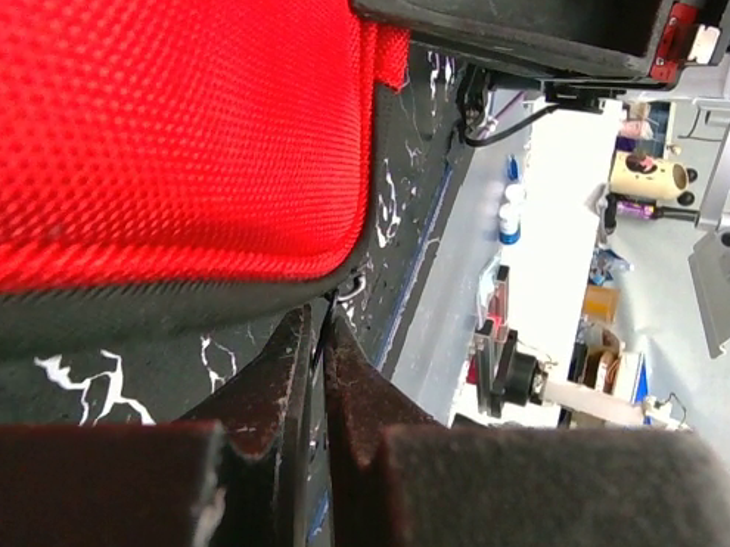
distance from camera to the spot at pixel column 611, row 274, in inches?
118.5
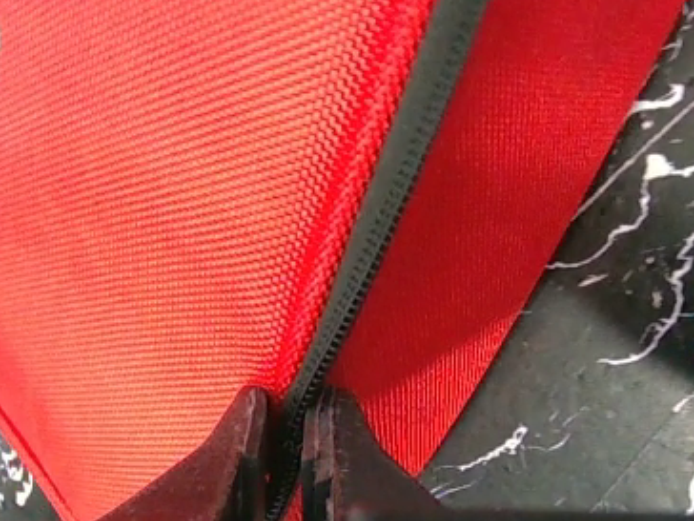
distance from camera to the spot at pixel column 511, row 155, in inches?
6.0
